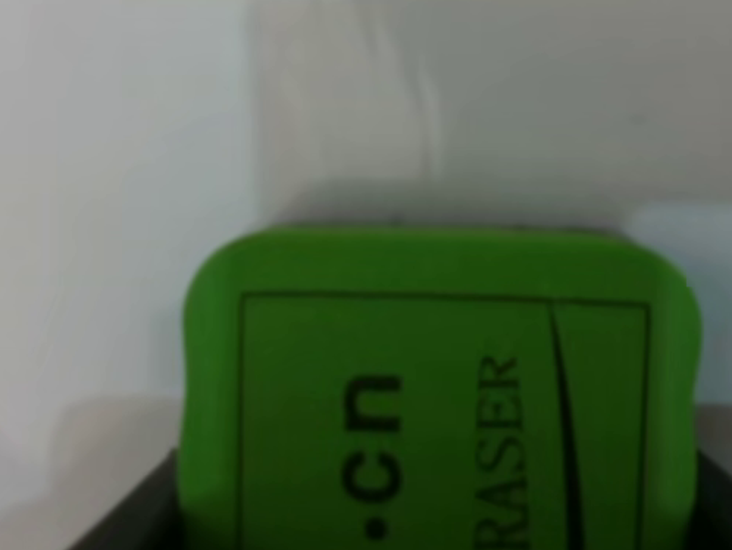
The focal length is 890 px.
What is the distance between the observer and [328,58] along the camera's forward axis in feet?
0.40

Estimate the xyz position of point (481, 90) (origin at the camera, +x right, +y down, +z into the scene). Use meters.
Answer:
(0.016, -0.025, 0.122)

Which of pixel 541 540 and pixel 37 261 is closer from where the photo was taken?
pixel 541 540

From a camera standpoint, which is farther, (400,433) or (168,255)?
(168,255)

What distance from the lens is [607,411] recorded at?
0.09 metres

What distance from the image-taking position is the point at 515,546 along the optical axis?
95 mm

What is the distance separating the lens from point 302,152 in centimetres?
12.7

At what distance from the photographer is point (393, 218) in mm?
129

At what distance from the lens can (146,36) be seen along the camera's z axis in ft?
0.41

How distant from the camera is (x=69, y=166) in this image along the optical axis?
132 millimetres

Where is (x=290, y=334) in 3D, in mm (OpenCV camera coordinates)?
(-8, 6, 95)

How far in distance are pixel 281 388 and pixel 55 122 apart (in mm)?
60

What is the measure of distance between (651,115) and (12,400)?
0.346ft

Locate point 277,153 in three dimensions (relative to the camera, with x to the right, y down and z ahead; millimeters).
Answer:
(-13, -17, 128)

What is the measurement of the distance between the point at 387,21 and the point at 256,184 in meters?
0.03

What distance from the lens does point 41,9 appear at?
0.12 metres

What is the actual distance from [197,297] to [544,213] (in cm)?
5.4

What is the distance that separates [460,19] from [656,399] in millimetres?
57

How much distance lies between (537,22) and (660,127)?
22 millimetres

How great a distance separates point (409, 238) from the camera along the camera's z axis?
95mm
